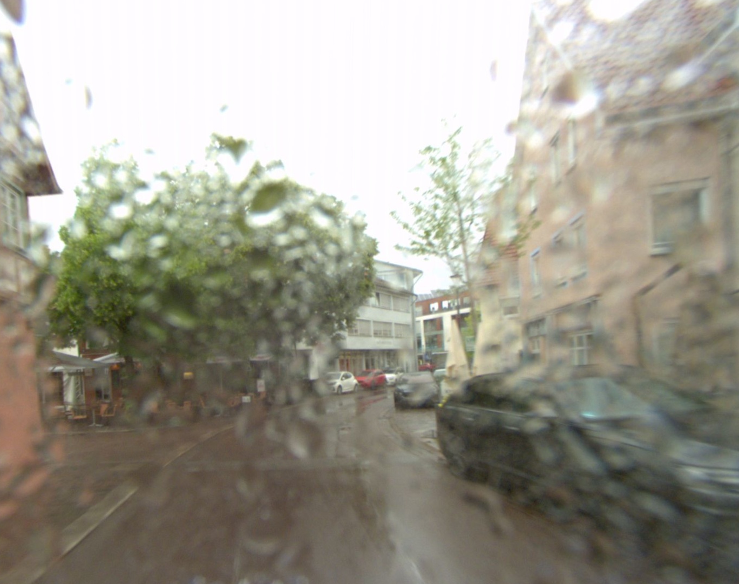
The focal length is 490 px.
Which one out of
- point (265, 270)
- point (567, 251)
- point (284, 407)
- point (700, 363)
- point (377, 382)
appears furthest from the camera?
point (377, 382)

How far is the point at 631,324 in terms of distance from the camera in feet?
38.6

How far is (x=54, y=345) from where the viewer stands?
15.5 m

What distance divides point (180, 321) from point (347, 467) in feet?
39.9

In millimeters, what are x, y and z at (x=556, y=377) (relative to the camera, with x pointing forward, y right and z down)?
(16197, 5369, 2706)

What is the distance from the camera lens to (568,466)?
15.8 ft

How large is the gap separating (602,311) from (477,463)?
7.52 m

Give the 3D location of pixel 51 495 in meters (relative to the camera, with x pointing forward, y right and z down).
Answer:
(5.97, -4.62, 2.89)

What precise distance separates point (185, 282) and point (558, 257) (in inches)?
439

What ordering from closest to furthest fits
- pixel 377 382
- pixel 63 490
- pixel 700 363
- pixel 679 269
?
pixel 63 490
pixel 700 363
pixel 679 269
pixel 377 382

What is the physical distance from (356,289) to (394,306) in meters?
26.9

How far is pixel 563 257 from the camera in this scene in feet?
53.2

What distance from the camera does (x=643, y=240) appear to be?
12.0 metres

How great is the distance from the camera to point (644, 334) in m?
11.7

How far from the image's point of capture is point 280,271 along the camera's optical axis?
1901 cm

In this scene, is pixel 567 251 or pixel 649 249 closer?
pixel 649 249

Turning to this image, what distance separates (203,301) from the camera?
54.2ft

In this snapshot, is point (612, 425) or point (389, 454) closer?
point (612, 425)

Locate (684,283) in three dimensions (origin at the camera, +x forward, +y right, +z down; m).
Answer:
(11.85, 6.13, -0.01)

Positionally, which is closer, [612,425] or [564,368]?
[612,425]

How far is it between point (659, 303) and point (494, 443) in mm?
7355

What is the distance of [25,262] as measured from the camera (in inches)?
322

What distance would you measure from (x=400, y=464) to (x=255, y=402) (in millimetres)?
14842
